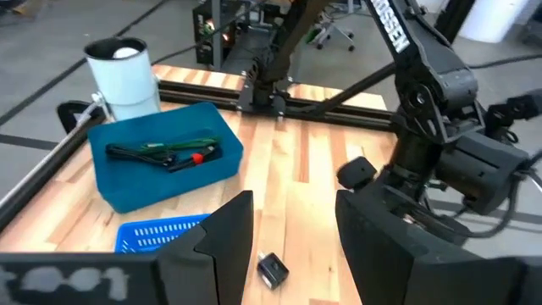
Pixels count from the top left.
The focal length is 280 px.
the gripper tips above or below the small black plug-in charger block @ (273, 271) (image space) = above
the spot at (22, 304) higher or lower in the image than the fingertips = lower
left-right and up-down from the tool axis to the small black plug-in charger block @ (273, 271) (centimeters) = left: 0.9 / down: 23.9
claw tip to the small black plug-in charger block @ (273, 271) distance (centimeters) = 32.5
